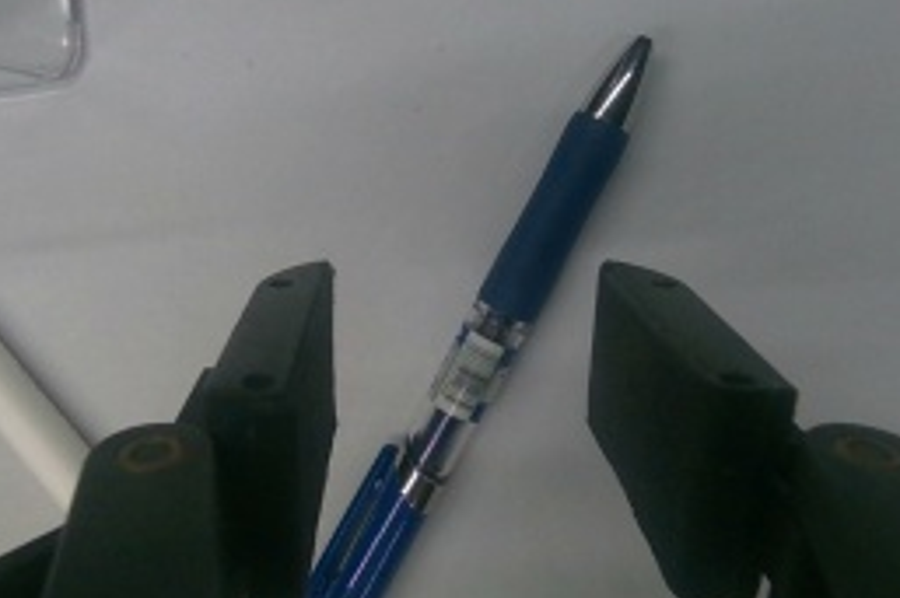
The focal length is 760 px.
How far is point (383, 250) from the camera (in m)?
0.153
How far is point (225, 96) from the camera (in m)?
0.161
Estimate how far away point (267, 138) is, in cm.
15.9
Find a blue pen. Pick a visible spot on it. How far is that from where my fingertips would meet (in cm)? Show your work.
Where the fingertips would meet: at (445, 320), depth ≈ 11.2 cm
Blue pen: at (414, 466), depth ≈ 14.5 cm
Ahead = object depth - fingertip depth = 14.5 - 11.2 = 3.3 cm
Right of the fingertips ≈ -0.3 cm
Down from the fingertips ≈ 3.0 cm
Distance = √(ahead² + right² + down²) = √(3.3² + (-0.3)² + 3.0²) = 4.5 cm
